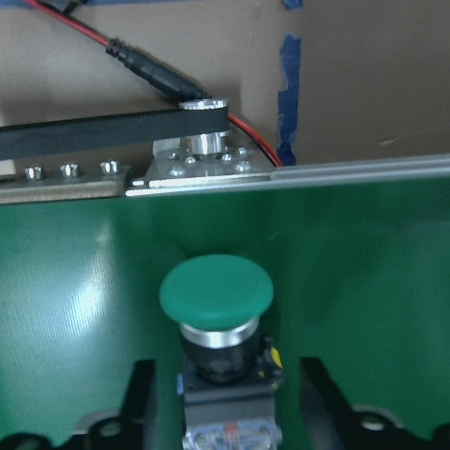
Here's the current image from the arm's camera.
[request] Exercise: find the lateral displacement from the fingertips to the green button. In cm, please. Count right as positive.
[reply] -0.5
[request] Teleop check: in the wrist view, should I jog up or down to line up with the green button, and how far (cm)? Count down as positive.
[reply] -3.7
